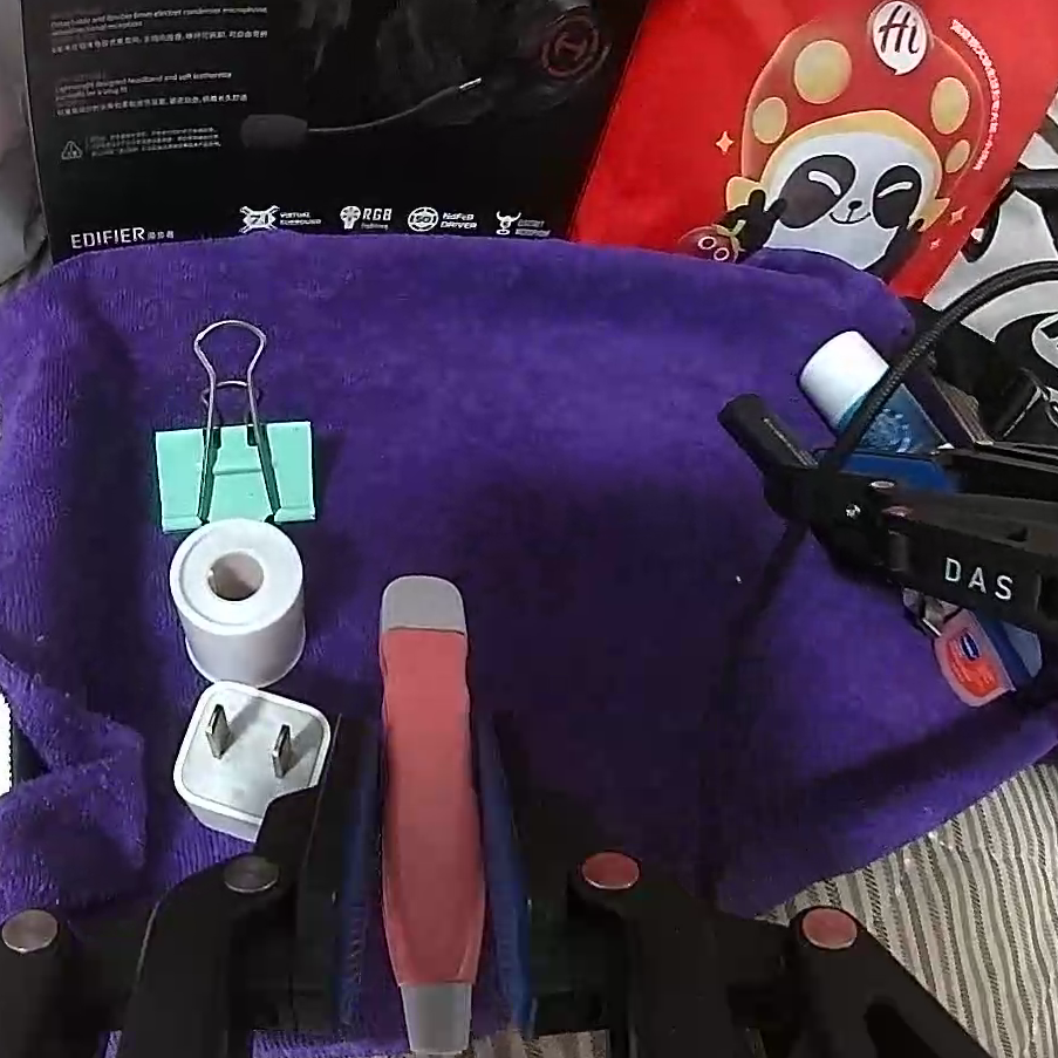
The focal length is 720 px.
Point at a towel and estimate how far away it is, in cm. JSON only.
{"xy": [510, 407], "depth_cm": 22.9}
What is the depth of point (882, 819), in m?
0.169
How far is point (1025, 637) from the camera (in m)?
0.176
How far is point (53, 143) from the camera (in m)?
0.190
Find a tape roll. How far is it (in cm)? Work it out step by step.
Pixel: (237, 575)
Edge pixels: (176, 606), (302, 601)
Apparent span = sqrt((302 - 176)**2 + (606 - 601)**2) = 126 px
True span ~ 2.7 cm
Distance from the camera = focal length * true span / apparent span = 720 * 2.7 / 126 = 15.4 cm
